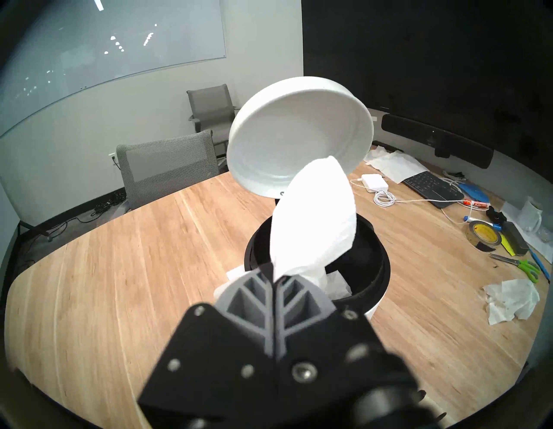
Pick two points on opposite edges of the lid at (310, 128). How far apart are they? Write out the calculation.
True size ≈ 15.5 cm
Edges: (227, 158), (367, 108)
Size in pixels = √((367 − 227)² + (158 − 108)²) = 149 px
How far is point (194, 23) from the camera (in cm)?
179.5
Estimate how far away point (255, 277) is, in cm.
10.4
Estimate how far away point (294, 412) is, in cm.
4.2
